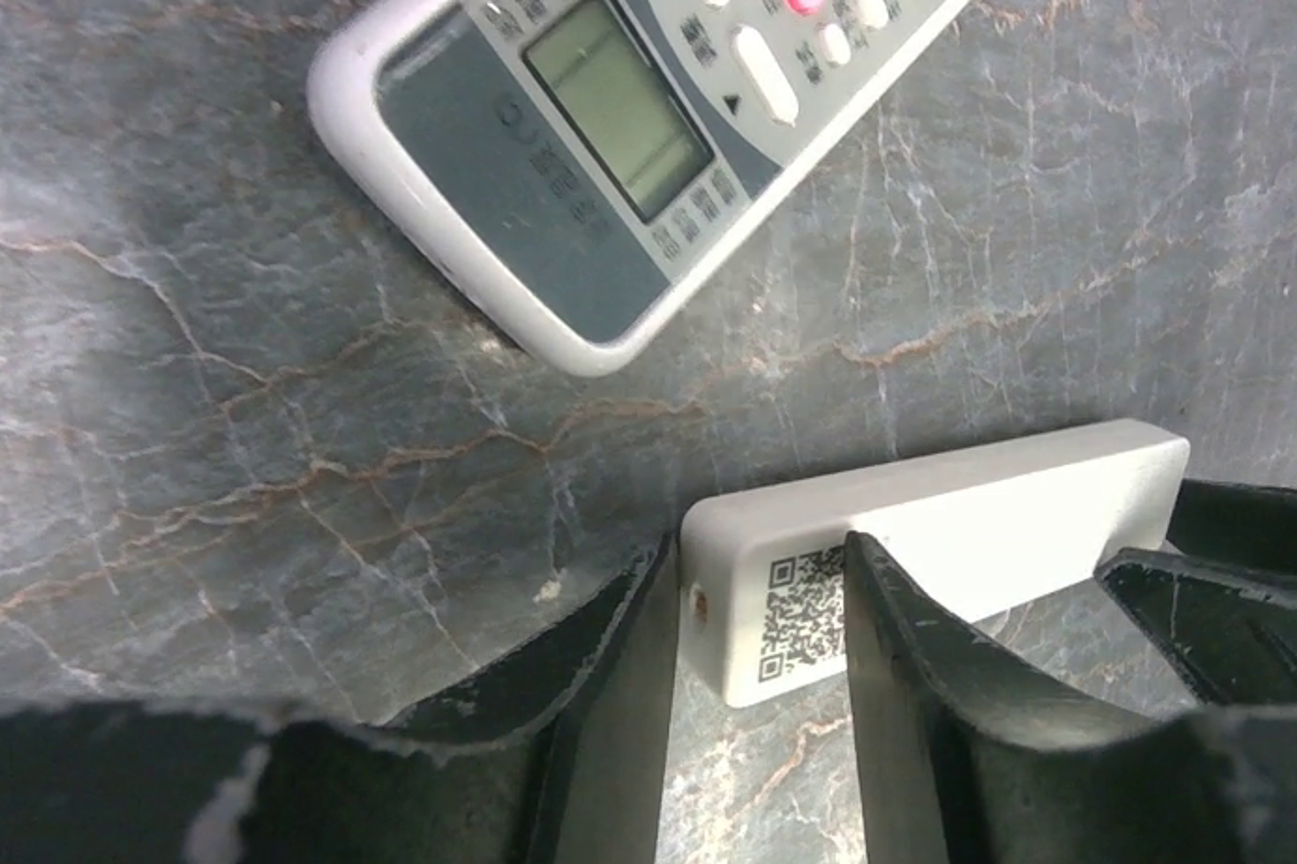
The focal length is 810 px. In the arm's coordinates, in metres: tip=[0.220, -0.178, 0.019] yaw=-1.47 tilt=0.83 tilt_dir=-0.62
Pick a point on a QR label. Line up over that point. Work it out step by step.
QR label: pixel (805, 613)
Spot straight below the gripper: (759, 553)
Error right in the image ≈ 0.005 m
Error up in the image ≈ -0.011 m
Image right, in the arm's axes = (cos(yaw), sin(yaw)) = (cos(-1.47), sin(-1.47)) = (0.101, -0.995)
Image up, in the arm's axes = (-sin(yaw), cos(yaw)) = (0.995, 0.101)
Move = error right * image right + error up * image up = 0.005 * (0.101, -0.995) + (-0.011) * (0.995, 0.101) = (-0.010, -0.006) m
New position = tip + move = (0.220, -0.178) + (-0.010, -0.006) = (0.210, -0.184) m
Distance to move = sqrt((-0.010)^2 + (-0.006)^2) = 0.012 m
Lined up before moving (within 0.02 m)? 0.012 < 0.02, so yes
